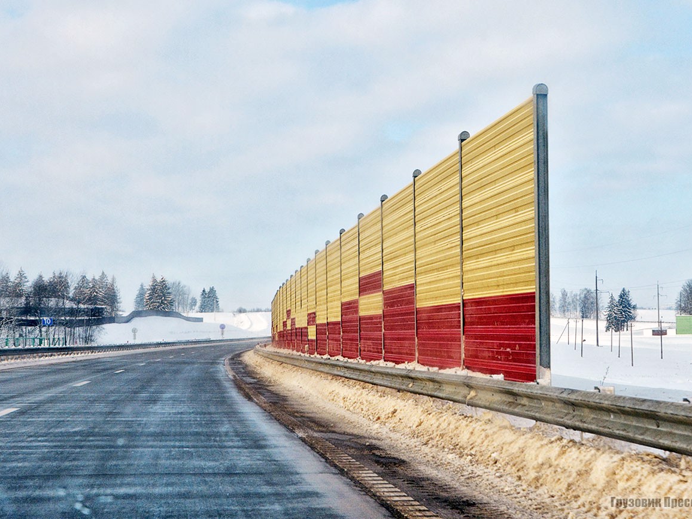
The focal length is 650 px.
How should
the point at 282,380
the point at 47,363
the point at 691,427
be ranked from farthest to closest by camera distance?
the point at 47,363
the point at 282,380
the point at 691,427

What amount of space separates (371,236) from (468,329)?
742 centimetres

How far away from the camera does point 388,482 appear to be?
604 centimetres

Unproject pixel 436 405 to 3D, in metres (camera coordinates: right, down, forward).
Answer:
(1.34, 2.17, 9.69)

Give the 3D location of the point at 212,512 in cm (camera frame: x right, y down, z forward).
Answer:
(-100, 191, 493)

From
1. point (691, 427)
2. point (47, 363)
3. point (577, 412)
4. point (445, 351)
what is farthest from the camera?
point (47, 363)

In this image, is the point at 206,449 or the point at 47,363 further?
the point at 47,363

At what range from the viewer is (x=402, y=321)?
13984mm

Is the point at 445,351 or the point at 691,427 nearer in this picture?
the point at 691,427

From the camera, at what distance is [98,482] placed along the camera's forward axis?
19.2ft

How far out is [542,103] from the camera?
8.07 m

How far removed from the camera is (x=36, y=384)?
17806 millimetres

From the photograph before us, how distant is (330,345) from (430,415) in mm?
13480

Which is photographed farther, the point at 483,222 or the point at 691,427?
the point at 483,222

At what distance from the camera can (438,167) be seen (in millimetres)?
11903

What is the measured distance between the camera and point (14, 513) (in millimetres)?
4770

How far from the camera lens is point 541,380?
309 inches

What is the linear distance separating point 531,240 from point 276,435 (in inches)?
171

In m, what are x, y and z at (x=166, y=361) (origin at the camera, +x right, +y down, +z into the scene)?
(-10.11, 5.76, 36.79)

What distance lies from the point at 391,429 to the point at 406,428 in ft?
1.00

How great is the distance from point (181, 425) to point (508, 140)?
634 centimetres

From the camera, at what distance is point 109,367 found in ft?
95.0

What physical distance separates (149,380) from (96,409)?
9016 mm
